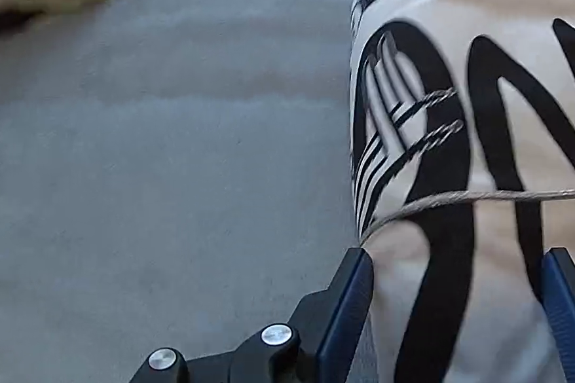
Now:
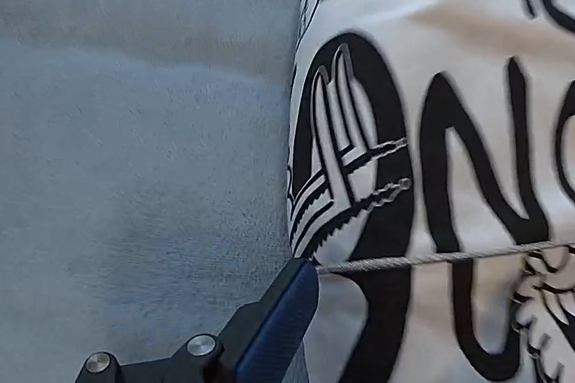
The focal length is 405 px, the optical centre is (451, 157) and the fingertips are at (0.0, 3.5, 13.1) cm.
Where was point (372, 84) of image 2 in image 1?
[415, 53]
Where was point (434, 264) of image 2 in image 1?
[497, 202]
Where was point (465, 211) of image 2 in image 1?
[527, 151]
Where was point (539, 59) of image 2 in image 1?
out of view
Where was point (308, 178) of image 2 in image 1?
[365, 148]
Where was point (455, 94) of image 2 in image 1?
[501, 50]
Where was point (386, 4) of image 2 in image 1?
out of view
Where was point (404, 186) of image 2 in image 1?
[456, 128]
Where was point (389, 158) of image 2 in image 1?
[439, 106]
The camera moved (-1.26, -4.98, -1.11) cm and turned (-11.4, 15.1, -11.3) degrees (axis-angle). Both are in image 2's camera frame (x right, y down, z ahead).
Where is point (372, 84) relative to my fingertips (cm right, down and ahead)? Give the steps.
Same point in image 1: (415, 53)
Lens distortion: small
Without the rotation = (415, 53) rotated by (11.4, -15.1, 11.3) degrees = (328, -65)
Shift in y = -65 - 84 = -149 px
Pixels from centre = -65 - 157 = -222 px
Depth = (focal length · move down - pixels from centre · move ahead) / shift = (405 · (-4.98) - (-222) · (-1.11)) / (-149) = (-2016.9 - 246.42) / (-149) = -2263.32 / (-149) = 15.2 cm
Right of the camera = (x - centre x) · depth / focal length = (372 - 451) · 15.2 / 405 = -3.0 cm
Down from the camera = (y - centre y) · depth / focal length = (84 - 157) · 15.2 / 405 = -2.7 cm
Offset = (right, down, depth) - fingertips = (-3.0, -2.7, 15.2) - (0.0, 3.5, 13.1) = (-3.0, -6.2, 2.1) cm
Would the fingertips close on that exact spot? no
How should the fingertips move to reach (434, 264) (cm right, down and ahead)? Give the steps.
Same point in image 1: (497, 202)
Lens distortion: small
Without the rotation = (497, 202) rotated by (11.4, -15.1, 11.3) degrees = (388, 119)
Shift in y = 119 - 264 = -145 px
Pixels from centre = 119 - 157 = -38 px
Depth = (focal length · move down - pixels from centre · move ahead) / shift = (405 · (-4.98) - (-38) · (-1.11)) / (-145) = (-2016.9 - 42.18) / (-145) = -2059.08 / (-145) = 14.2 cm
Right of the camera = (x - centre x) · depth / focal length = (434 - 451) · 14.2 / 405 = -0.6 cm
Down from the camera = (y - centre y) · depth / focal length = (264 - 157) · 14.2 / 405 = 3.8 cm
Offset = (right, down, depth) - fingertips = (-0.6, 3.8, 14.2) - (0.0, 3.5, 13.1) = (-0.6, 0.3, 1.1) cm
Would the fingertips close on that exact spot? maybe
